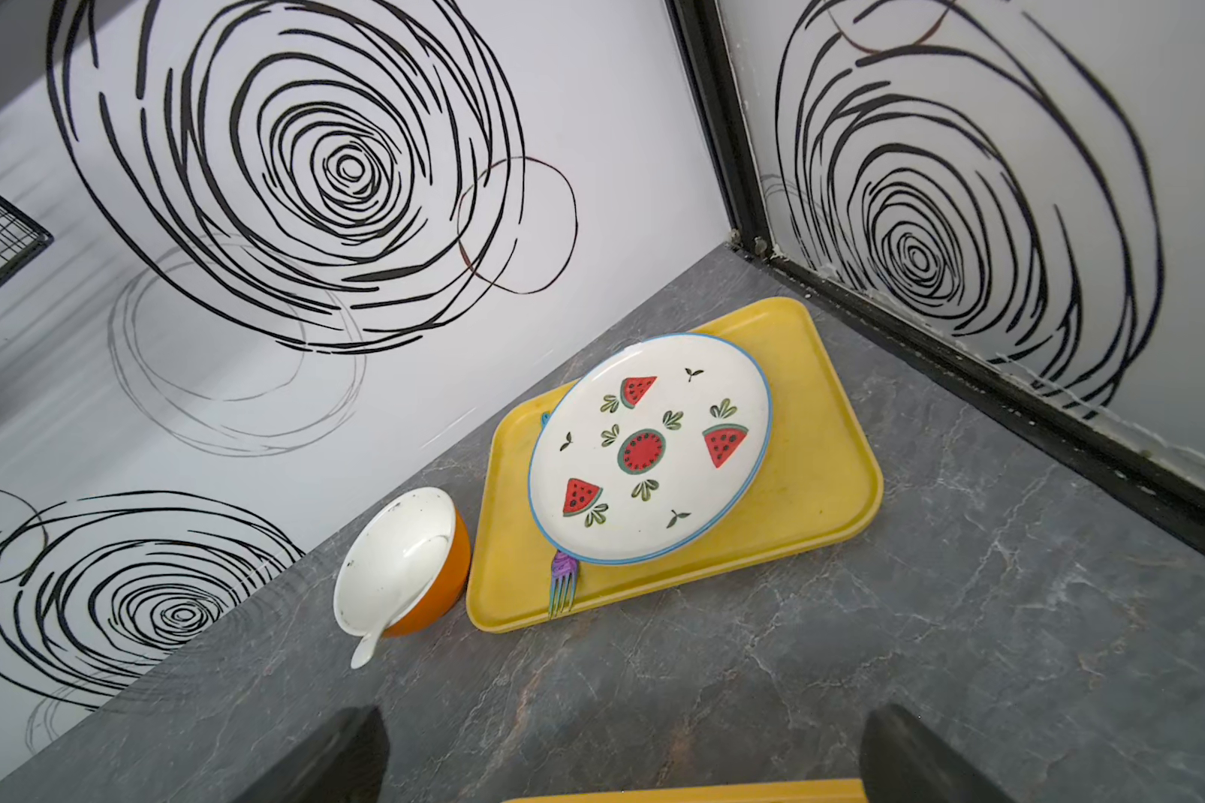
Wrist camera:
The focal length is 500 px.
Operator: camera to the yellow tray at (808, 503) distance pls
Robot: 32.2cm
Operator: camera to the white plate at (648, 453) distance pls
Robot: 39.8cm
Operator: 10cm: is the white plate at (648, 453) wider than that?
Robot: Yes
